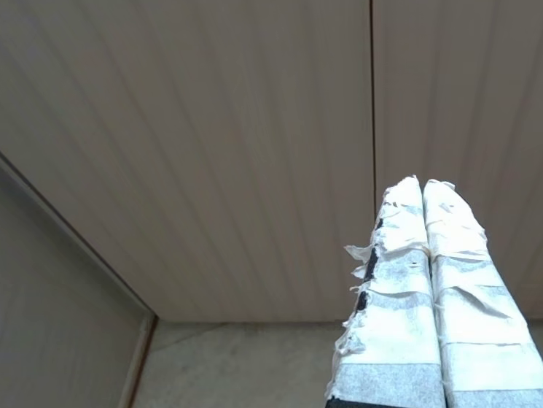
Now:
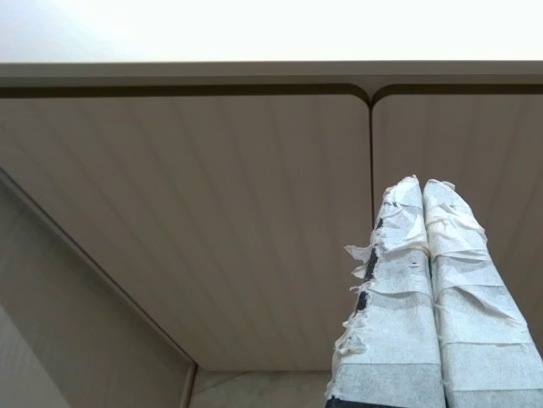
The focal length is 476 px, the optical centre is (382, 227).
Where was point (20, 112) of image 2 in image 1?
out of view
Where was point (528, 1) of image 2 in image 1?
out of view
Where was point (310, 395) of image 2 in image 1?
[295, 354]
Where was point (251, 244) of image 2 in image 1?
[190, 77]
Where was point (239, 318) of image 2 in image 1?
[194, 231]
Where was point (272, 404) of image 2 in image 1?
[247, 364]
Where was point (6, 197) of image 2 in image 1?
out of view
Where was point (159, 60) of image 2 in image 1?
out of view
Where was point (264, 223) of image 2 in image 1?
[204, 25]
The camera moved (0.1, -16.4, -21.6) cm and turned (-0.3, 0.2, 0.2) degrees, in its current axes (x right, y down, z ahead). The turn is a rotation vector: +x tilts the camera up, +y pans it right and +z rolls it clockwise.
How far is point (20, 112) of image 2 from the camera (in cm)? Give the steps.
Match in image 1: out of view, so can't triangulate
Estimated depth ≈ 45.0 cm
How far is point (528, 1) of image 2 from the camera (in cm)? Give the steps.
Match in image 1: out of view, so can't triangulate
Estimated depth ≈ 46.2 cm
